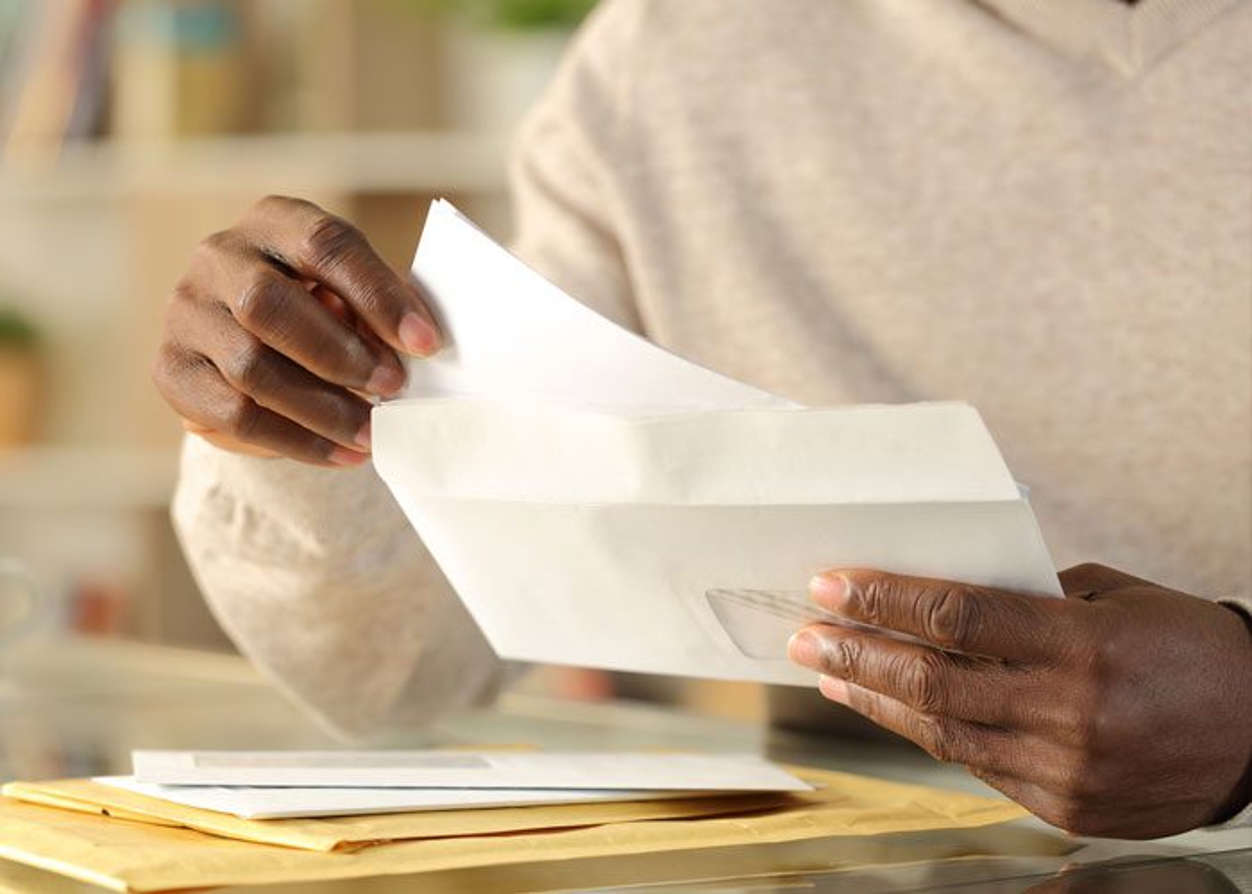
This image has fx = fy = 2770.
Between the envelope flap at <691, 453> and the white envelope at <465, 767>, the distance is 15.6 cm.
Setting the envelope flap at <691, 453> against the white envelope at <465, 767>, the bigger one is the white envelope.
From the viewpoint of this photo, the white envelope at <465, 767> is 92.4 cm away.
